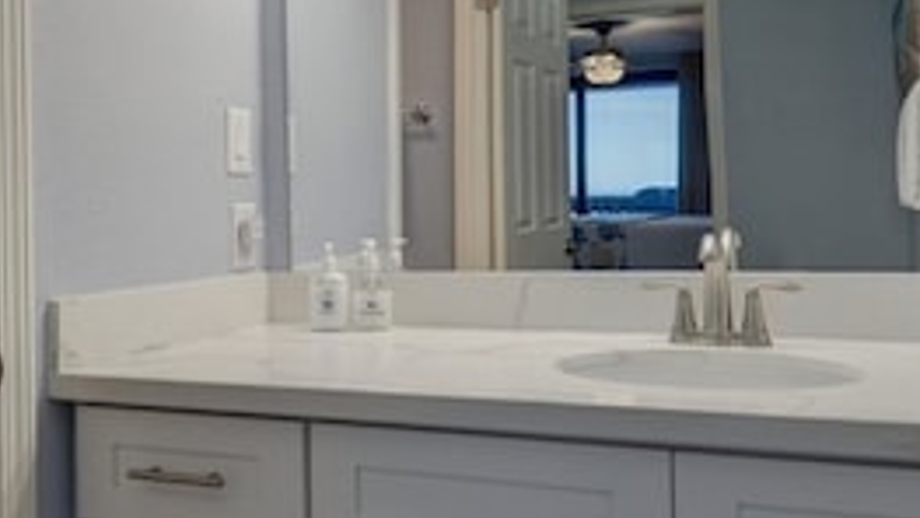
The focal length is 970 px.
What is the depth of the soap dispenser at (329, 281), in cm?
170.0
